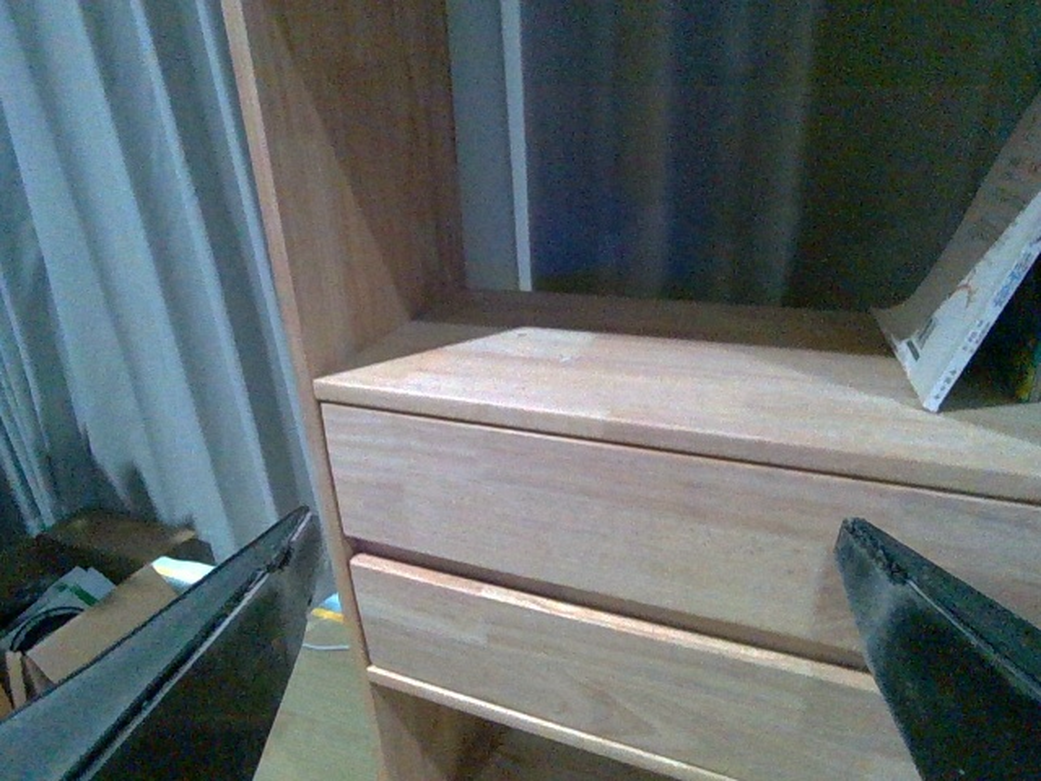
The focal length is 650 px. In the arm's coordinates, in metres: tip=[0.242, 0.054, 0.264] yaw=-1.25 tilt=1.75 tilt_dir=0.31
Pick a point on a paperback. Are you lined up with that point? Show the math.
Paperback: pixel (976, 311)
Spot straight below the gripper: below the image
Offset right in the image ≈ 0.273 m
Offset up in the image ≈ 0.299 m
Image right, in the arm's axes = (cos(yaw), sin(yaw)) = (cos(-1.25), sin(-1.25)) = (0.315, -0.949)
Image up, in the arm's axes = (-sin(yaw), cos(yaw)) = (0.949, 0.315)
Move = offset right × image right + offset up × image up = 0.273 × (0.315, -0.949) + 0.299 × (0.949, 0.315) = (0.370, -0.165) m
Target = tip + move = (0.242, 0.054) + (0.370, -0.165) = (0.612, -0.111) m
Length of the move = √(0.370² + (-0.165)²) = 0.405 m
Lined up (within 0.02 m)? 0.405 ≥ 0.02, so no
